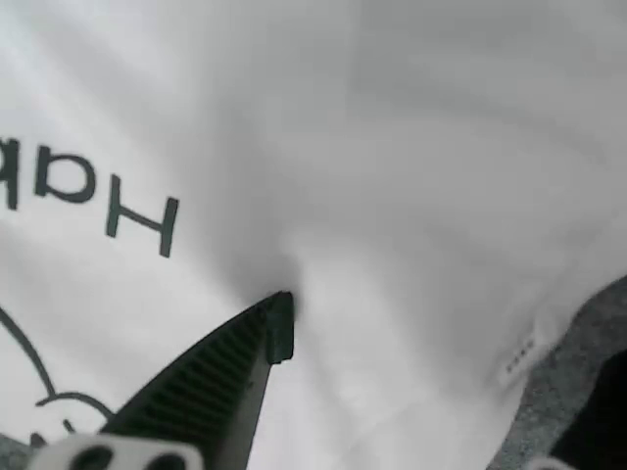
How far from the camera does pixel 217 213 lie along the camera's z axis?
0.394 feet

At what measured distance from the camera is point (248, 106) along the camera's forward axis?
0.357ft

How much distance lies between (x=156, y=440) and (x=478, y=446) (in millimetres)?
114

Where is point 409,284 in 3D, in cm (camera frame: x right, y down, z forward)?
(2.5, 1.4, 12.6)

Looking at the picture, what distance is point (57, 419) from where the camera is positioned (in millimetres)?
153

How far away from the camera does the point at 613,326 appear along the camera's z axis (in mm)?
128

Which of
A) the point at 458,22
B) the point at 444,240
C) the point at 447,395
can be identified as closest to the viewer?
the point at 458,22

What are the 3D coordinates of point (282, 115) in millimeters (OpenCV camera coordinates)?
(-10, -30, 109)

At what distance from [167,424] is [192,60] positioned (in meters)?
0.080

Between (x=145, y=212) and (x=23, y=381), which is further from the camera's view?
(x=23, y=381)

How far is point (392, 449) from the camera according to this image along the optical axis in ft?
0.497

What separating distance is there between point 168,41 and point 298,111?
1.34 inches

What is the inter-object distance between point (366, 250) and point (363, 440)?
7.1 centimetres

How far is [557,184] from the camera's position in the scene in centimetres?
11.2

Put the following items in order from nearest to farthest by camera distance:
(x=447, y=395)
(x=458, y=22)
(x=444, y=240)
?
(x=458, y=22)
(x=444, y=240)
(x=447, y=395)

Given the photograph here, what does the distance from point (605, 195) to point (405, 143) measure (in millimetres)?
53

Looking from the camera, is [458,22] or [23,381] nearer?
[458,22]

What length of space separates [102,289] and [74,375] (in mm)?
36

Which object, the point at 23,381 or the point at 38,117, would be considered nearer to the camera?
the point at 38,117

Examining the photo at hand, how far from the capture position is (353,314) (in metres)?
0.131

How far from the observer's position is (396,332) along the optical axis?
132 millimetres

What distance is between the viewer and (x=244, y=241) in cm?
12.3

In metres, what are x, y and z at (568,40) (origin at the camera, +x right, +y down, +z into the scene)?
(0.055, -0.044, 0.100)
